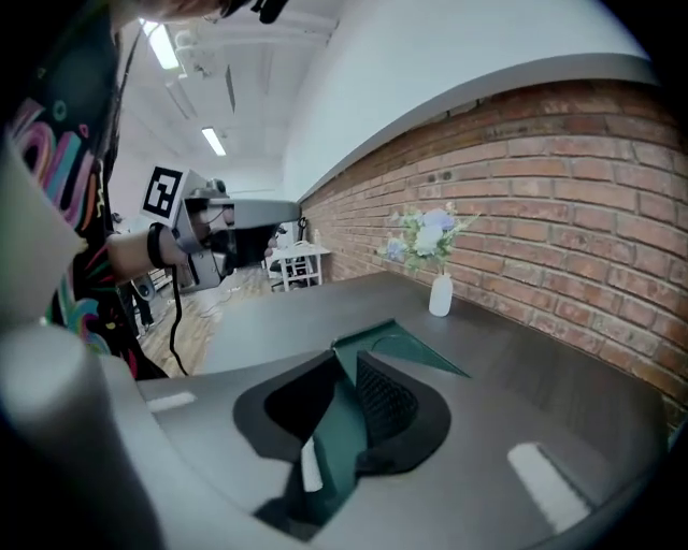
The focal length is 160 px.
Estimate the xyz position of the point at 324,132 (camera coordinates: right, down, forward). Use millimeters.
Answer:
(-175, -1076, 1011)

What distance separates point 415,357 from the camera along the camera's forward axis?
0.744 ft

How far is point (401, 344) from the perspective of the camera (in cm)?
25.8

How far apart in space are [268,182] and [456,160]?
4.631m

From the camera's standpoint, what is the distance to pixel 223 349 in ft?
1.077

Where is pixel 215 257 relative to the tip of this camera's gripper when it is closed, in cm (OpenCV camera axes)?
(-14.9, -7.1, 5.4)

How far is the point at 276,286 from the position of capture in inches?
107.76

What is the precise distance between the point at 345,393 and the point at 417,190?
2.359 ft

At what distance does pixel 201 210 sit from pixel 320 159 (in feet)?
4.395

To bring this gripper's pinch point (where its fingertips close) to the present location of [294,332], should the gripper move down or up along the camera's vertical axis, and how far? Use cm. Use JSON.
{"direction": "down", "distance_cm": 10.8}

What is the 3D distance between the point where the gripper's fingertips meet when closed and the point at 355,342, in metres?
0.182

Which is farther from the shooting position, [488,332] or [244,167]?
[244,167]

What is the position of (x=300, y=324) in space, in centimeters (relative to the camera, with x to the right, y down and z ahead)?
(-13.2, 15.0, 44.0)

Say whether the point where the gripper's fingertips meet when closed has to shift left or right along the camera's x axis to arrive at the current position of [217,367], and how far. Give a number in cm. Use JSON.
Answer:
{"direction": "left", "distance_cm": 28.0}

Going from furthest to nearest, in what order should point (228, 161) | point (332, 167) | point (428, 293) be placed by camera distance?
point (228, 161), point (332, 167), point (428, 293)

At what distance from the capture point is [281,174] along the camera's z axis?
381.5cm

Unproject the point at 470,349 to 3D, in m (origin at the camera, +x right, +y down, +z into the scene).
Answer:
(0.274, 0.172, 0.288)

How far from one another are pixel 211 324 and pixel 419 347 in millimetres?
2431

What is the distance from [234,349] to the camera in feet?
1.096

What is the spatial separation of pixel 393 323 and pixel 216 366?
40.1cm

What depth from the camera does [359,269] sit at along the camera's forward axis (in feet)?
3.876

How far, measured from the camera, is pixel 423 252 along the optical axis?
35.4 centimetres

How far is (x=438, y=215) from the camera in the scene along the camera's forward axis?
1.105 feet

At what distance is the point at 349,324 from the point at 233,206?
1.245 feet

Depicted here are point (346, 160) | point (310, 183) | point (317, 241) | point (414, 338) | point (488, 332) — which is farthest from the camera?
point (317, 241)

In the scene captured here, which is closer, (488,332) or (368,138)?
(488,332)
